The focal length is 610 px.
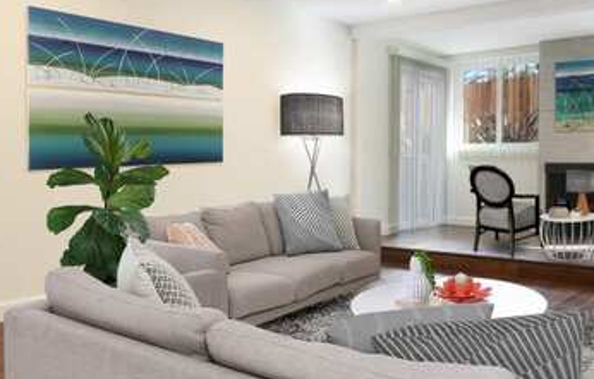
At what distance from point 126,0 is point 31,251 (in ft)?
6.60

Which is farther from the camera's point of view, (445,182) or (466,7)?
(445,182)

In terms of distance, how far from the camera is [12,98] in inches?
157

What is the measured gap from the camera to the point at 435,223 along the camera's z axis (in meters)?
8.61

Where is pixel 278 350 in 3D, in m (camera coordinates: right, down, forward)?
(-0.04, 0.36, 1.38)

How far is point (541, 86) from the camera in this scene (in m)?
7.72

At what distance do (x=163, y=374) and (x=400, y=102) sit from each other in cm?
662

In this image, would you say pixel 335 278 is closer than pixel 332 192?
Yes

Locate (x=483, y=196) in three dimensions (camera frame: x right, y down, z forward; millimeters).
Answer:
(1892, 62, 6208)

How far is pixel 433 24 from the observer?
651 centimetres

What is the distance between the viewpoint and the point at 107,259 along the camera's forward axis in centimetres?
255

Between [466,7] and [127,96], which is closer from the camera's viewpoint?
[127,96]

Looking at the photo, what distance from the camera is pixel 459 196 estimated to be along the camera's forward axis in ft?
28.8

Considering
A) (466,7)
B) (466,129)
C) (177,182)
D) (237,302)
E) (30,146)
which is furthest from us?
(466,129)

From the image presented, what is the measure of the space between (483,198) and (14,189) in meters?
4.36

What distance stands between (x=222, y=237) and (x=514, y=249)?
338 centimetres

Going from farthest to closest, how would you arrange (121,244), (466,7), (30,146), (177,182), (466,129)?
(466,129) > (466,7) > (177,182) > (30,146) > (121,244)

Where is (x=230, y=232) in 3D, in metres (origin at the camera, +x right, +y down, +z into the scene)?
(-0.44, 0.28, 4.03)

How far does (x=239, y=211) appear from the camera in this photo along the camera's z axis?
4.18 m

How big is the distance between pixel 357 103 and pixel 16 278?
14.1 ft

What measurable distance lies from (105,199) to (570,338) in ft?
6.37

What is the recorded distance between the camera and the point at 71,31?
4243 millimetres

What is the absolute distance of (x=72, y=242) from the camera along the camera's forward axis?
2.51 metres
